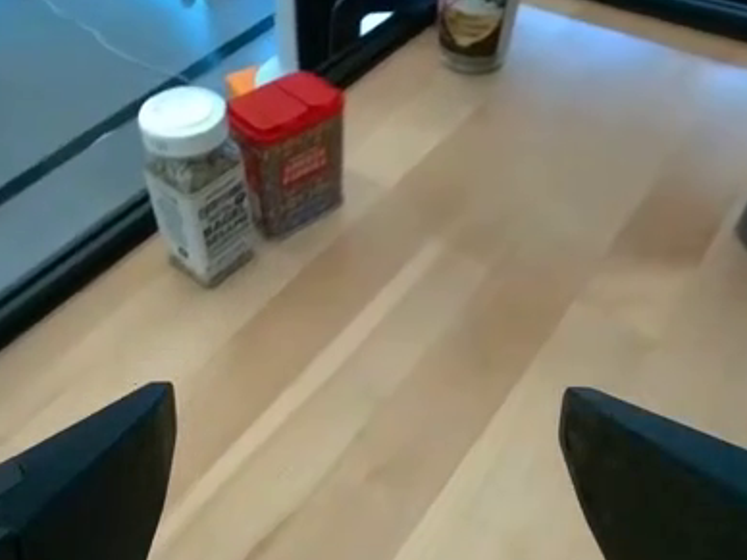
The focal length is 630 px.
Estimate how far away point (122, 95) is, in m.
2.11
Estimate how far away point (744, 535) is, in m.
0.07
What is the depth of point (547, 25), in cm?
56.3
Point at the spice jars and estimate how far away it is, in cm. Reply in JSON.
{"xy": [197, 183], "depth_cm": 32.6}
